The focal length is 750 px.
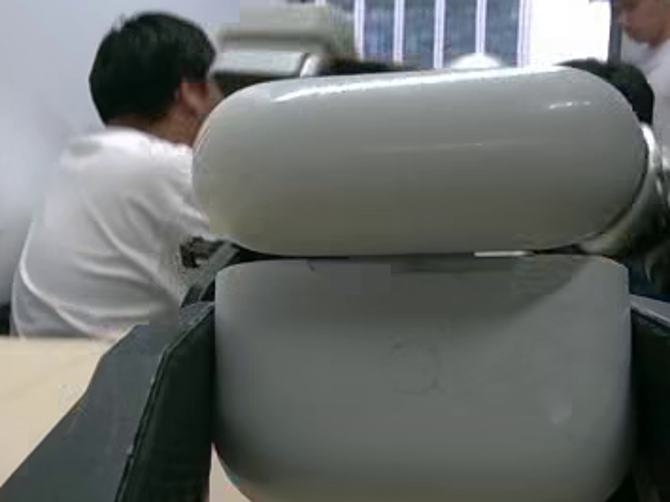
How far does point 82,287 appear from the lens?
1049mm

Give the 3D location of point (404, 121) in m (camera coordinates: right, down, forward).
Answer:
(0.008, -0.014, 0.081)

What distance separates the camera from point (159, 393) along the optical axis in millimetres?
76

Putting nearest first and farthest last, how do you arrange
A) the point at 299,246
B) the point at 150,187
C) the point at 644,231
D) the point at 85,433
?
the point at 85,433, the point at 299,246, the point at 644,231, the point at 150,187

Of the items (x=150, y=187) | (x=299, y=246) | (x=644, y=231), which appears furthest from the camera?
(x=150, y=187)

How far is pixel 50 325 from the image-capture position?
1.066 m

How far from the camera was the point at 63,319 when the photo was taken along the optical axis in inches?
41.42

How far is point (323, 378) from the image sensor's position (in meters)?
0.087

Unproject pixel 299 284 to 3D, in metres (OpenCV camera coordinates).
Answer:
(-0.004, 0.004, 0.090)

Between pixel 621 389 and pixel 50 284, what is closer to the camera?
pixel 621 389

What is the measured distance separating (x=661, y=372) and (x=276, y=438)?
45 mm

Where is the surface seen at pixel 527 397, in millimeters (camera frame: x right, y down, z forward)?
(21, 16, 83)

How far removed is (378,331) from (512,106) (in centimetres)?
2.9

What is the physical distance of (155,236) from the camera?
1.043 m

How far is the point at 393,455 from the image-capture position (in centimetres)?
8.4

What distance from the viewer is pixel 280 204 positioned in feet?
0.277

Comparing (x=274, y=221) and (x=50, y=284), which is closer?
(x=274, y=221)

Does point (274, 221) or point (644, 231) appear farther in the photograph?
point (644, 231)

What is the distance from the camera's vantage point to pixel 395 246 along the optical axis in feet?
0.281

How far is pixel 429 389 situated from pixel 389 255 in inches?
0.64

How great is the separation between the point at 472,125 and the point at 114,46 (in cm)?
115.0

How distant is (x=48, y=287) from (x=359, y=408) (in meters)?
1.066
